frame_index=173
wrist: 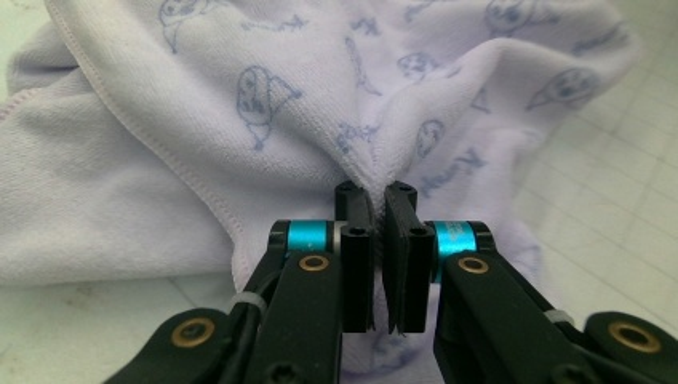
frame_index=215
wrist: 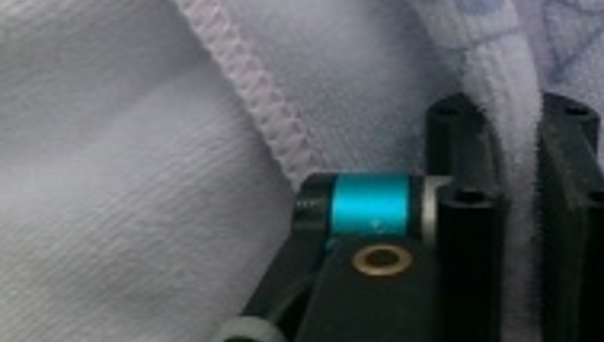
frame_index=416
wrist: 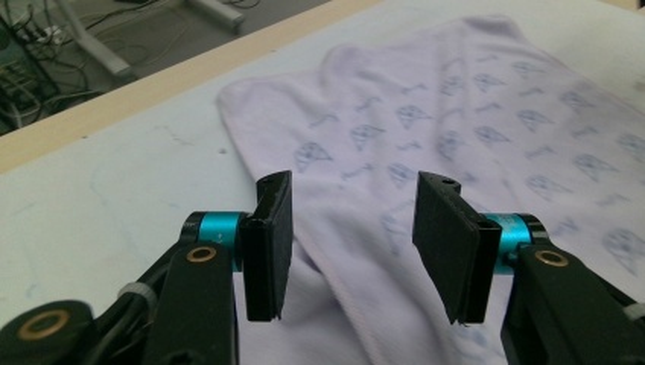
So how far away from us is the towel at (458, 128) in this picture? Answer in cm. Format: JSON {"result_cm": 28.5}
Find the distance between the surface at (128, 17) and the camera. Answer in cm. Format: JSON {"result_cm": 166.2}
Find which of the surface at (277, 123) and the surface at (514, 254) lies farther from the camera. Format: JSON {"result": "surface at (277, 123)"}
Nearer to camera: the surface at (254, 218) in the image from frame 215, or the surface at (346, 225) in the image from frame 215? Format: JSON {"result": "surface at (346, 225) in the image from frame 215"}
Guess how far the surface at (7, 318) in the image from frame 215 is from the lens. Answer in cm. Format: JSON {"result_cm": 12.3}
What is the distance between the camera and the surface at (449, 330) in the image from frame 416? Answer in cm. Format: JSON {"result_cm": 18.7}
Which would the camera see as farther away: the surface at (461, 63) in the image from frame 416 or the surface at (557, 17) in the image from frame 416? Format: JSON {"result": "surface at (557, 17) in the image from frame 416"}
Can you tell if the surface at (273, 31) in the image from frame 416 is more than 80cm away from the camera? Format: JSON {"result": false}
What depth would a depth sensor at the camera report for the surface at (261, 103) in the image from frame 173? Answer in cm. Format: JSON {"result_cm": 12.2}
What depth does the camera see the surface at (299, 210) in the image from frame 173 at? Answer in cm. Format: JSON {"result_cm": 13.1}
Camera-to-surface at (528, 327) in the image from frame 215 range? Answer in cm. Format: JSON {"result_cm": 9.6}
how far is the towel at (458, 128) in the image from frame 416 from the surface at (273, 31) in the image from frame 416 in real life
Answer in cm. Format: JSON {"result_cm": 24.4}
